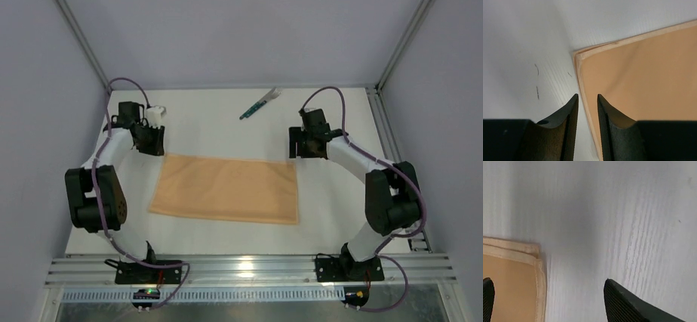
Operator: how far away is pixel <668, 286> from the camera in this shot
Robot: 215 millimeters.
Operator: Looking at this photo, what's the depth of pixel <662, 231>?
Robot: 206 millimeters.
Operator: From the camera, how far is pixel <500, 205>?
Robot: 194 millimeters.
